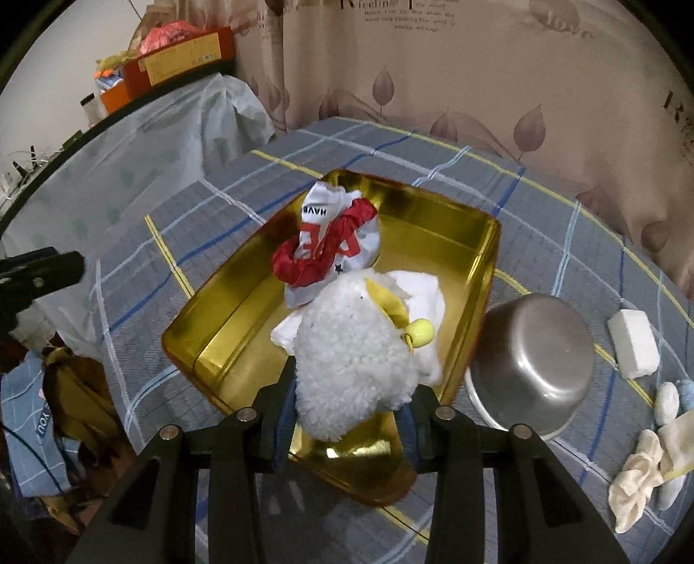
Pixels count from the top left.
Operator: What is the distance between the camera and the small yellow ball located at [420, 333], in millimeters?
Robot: Approximately 104 millimeters.
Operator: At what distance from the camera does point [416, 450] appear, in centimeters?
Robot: It's roughly 7 centimeters from the lens.
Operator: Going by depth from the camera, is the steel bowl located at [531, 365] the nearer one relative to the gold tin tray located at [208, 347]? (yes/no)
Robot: yes
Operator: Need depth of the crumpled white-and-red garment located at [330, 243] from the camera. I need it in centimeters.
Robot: 19 centimeters.
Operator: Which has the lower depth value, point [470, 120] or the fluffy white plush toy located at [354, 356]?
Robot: It's the fluffy white plush toy located at [354, 356].
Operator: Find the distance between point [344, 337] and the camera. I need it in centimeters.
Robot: It's about 8 centimeters away.
